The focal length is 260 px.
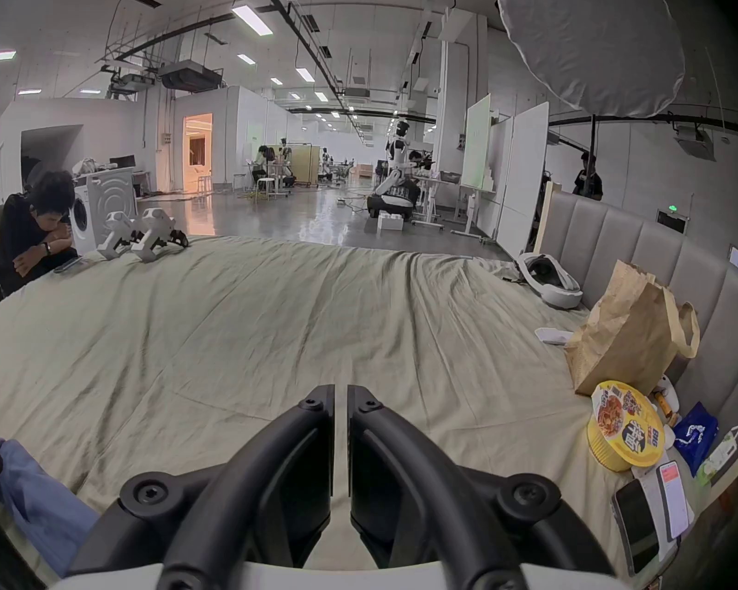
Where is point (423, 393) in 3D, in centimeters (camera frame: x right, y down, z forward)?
(8.5, 15.0, 38.1)

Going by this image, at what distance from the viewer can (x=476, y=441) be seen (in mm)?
306

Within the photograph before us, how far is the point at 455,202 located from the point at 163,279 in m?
5.32

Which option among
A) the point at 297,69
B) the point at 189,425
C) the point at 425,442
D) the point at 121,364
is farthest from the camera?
the point at 297,69

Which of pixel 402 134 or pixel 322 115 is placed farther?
pixel 322 115

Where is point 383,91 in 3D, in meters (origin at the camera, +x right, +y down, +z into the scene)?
(0.550, -5.429, 5.682)

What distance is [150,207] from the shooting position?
4.05 metres

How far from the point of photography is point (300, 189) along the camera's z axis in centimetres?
608.2

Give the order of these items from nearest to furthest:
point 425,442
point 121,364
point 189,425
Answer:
point 425,442 → point 189,425 → point 121,364

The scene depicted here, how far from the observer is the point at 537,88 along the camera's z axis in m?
4.58

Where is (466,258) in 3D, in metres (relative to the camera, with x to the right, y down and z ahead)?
(0.389, -0.140, 1.002)

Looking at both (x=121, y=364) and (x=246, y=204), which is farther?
(x=246, y=204)

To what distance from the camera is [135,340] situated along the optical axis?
0.35m

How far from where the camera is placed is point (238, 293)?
0.57 meters

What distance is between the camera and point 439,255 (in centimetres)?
98.9

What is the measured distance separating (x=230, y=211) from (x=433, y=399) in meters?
4.57

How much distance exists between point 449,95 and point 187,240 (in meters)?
5.87

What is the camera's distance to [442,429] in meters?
0.32

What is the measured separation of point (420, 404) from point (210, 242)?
36.53 inches

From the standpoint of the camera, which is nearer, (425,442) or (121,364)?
(425,442)

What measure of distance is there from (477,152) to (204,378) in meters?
4.16

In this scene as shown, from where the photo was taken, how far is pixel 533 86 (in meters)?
4.56

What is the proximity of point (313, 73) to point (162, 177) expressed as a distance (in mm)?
4934
